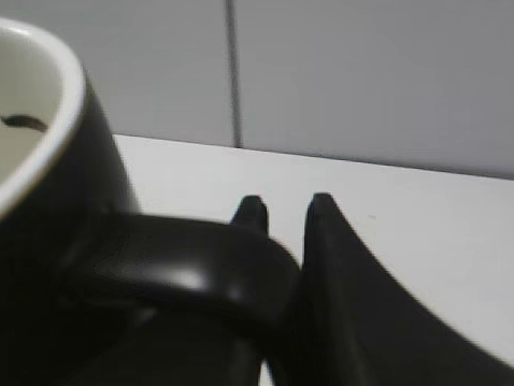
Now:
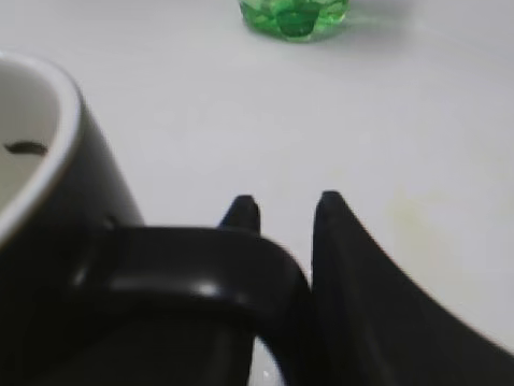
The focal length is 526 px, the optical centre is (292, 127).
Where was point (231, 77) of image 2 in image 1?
out of view
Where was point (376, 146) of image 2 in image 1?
out of view
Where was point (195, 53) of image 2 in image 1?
out of view
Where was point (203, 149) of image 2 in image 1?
out of view
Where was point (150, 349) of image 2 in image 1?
on the gripper
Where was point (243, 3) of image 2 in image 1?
out of view
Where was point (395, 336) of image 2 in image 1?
on the gripper
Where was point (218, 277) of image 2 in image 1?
on the gripper
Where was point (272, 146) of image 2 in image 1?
out of view
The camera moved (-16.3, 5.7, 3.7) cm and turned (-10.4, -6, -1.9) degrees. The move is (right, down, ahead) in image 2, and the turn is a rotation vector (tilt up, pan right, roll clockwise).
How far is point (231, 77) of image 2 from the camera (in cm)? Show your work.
In image 1: out of view, so can't triangulate
Depth ≈ 24.3 cm
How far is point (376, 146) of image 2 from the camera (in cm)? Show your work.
In image 1: out of view, so can't triangulate
Depth ≈ 20.6 cm
